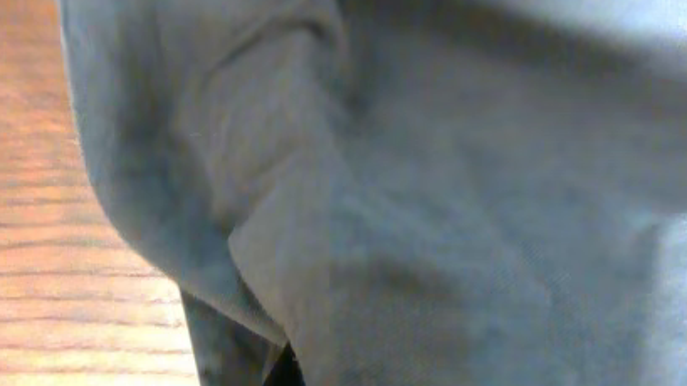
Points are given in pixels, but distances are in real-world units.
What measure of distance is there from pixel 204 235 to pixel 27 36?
0.226 feet

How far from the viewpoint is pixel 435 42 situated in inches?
5.02

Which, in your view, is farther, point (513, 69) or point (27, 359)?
point (27, 359)

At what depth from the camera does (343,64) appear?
0.125 meters

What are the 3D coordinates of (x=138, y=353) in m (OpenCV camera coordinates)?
(-0.057, 0.044, 0.152)

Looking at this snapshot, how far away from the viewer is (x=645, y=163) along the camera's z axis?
135 millimetres

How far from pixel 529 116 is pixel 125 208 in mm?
100

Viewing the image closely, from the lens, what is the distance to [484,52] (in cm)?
12.8

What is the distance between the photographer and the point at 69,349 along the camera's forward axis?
152 millimetres

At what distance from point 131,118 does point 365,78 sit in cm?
5.6

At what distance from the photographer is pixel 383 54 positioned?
127 millimetres

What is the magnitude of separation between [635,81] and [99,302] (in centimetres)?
15.0

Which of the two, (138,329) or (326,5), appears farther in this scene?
(138,329)

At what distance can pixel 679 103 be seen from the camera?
0.434 ft

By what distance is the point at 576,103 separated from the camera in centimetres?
13.2

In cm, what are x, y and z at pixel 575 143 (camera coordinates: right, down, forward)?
(5.7, -1.2, 13.4)

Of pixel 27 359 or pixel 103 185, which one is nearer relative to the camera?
pixel 103 185

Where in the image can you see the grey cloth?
(464, 202)
